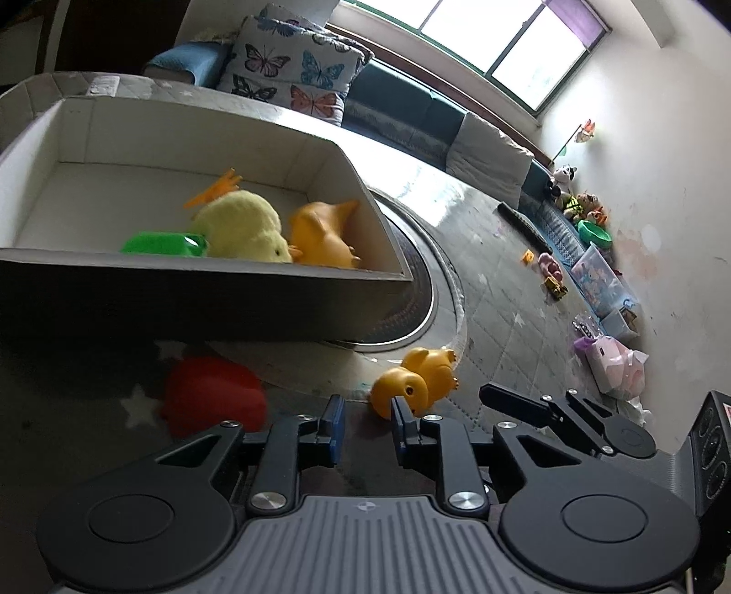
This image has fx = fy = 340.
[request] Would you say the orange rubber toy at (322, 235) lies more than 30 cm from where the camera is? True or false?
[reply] False
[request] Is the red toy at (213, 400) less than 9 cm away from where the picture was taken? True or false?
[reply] False
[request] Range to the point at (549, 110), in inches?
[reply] ~90.1 in
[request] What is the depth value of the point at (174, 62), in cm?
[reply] ~75.0 cm
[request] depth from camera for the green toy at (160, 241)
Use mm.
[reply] ~169 mm
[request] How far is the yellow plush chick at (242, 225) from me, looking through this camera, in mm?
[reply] ~191 mm
